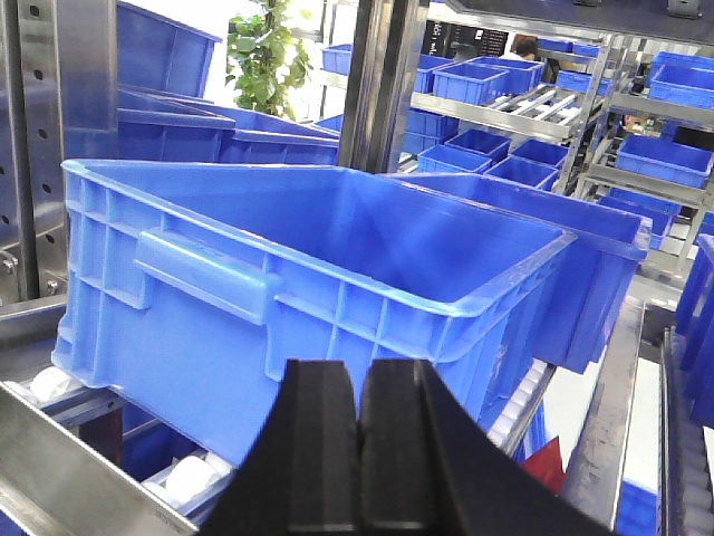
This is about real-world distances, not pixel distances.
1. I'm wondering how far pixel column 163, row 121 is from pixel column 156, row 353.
approximately 43.9 centimetres
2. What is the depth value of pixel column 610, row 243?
approximately 63.2 centimetres
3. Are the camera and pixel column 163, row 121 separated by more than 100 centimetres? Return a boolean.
false
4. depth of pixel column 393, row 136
approximately 104.7 centimetres
